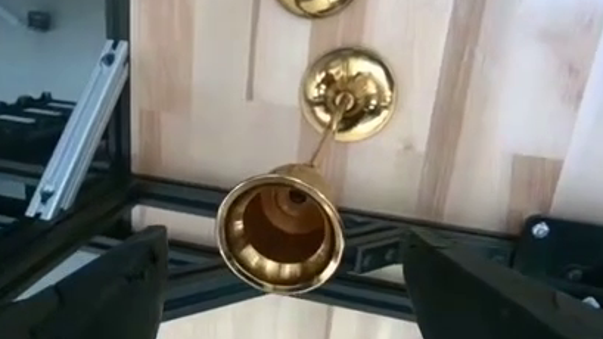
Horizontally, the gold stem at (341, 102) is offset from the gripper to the right.
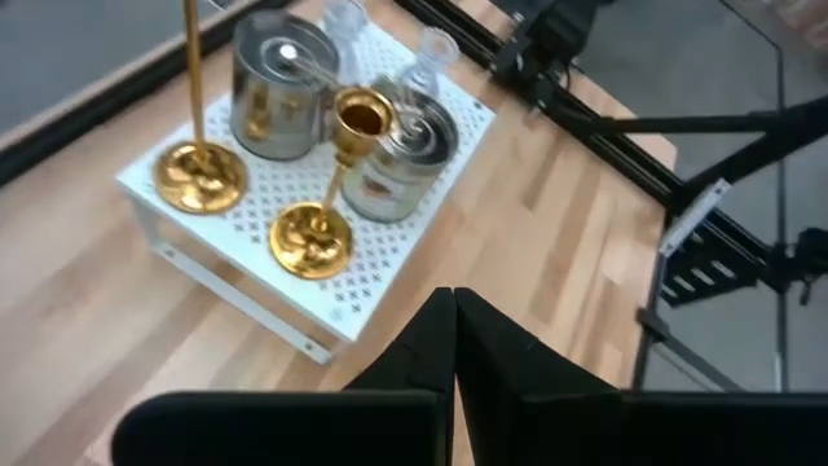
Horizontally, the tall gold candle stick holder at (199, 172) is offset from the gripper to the left.
